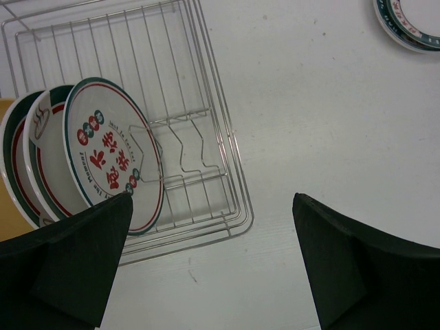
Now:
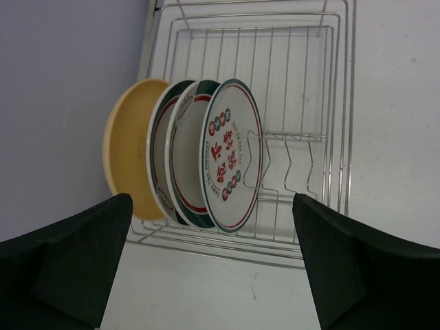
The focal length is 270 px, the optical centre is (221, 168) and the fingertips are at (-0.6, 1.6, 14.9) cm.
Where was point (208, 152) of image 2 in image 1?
[86, 163]
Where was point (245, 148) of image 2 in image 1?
[133, 145]
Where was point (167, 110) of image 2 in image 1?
[20, 132]
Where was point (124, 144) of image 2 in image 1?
out of view
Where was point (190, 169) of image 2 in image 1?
[71, 188]
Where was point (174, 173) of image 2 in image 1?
[56, 198]
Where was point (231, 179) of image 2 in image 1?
[128, 180]
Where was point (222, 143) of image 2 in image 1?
[103, 148]
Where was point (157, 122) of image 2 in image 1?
[13, 148]
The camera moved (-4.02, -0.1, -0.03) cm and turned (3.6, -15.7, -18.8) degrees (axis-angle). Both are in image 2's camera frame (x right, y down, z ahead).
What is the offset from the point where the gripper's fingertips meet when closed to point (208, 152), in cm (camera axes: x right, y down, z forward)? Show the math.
Same point in image 1: (86, 163)
Lens distortion: small
Corrected for the turn = (86, 163) rotated by (-3.6, 15.7, 18.8) degrees = (173, 152)
Parallax in x = 173 - 208 = -35 px
Pixels from centre = 173 - 221 = -48 px
Depth = (focal length * move right - pixels from centre * move ahead) / parallax = (270 * (-4.02) - (-48) * (-0.03)) / (-35) = (-1085.4 - 1.44) / (-35) = -1086.84 / (-35) = 31.1 cm
Right of the camera = (x - centre x) * depth / focal length = (208 - 221) * 31.1 / 270 = -1.5 cm
Down from the camera = (y - centre y) * depth / focal length = (152 - 168) * 31.1 / 270 = -1.8 cm
Offset = (right, down, depth) - fingertips = (-1.5, -1.8, 31.1) - (-0.6, 1.6, 14.9) = (-0.9, -3.4, 16.2) cm
Between the fingers? no
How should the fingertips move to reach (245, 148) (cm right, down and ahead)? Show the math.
Same point in image 1: (133, 145)
Lens distortion: small
Corrected for the turn = (133, 145) rotated by (-3.6, 15.7, 18.8) degrees = (218, 148)
Parallax in x = 218 - 245 = -27 px
Pixels from centre = 218 - 221 = -3 px
Depth = (focal length * move right - pixels from centre * move ahead) / parallax = (270 * (-4.02) - (-3) * (-0.03)) / (-27) = (-1085.4 - 0.09) / (-27) = -1085.49 / (-27) = 40.2 cm
Right of the camera = (x - centre x) * depth / focal length = (245 - 221) * 40.2 / 270 = 3.6 cm
Down from the camera = (y - centre y) * depth / focal length = (148 - 168) * 40.2 / 270 = -3.0 cm
Offset = (right, down, depth) - fingertips = (3.6, -3.0, 40.2) - (-0.6, 1.6, 14.9) = (4.2, -4.6, 25.3) cm
Between the fingers? no
